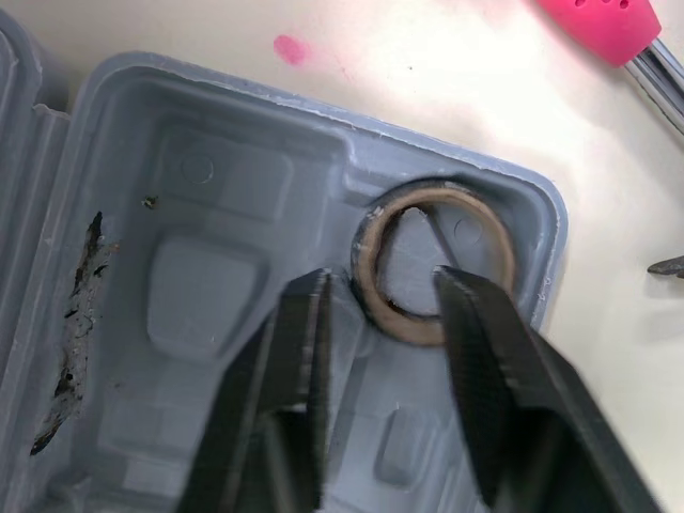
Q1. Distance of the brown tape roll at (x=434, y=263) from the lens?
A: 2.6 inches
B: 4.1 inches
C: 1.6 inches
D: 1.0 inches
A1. B

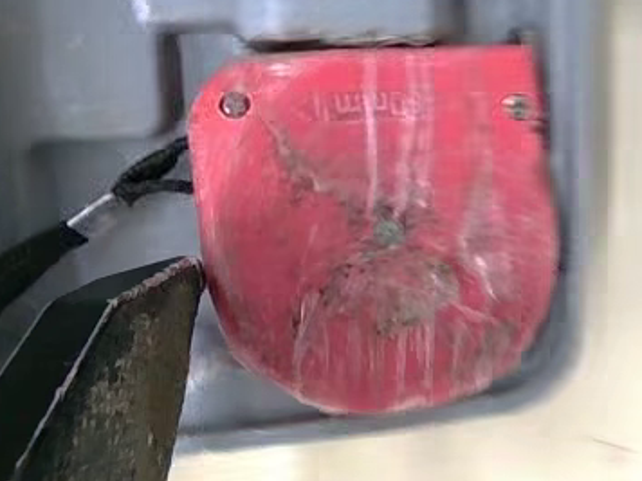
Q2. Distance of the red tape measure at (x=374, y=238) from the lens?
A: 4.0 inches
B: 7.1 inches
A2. A

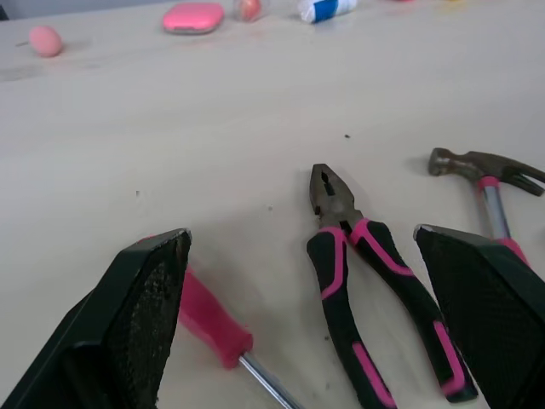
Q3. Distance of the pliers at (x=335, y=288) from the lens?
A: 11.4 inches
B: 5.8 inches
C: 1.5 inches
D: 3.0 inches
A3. B

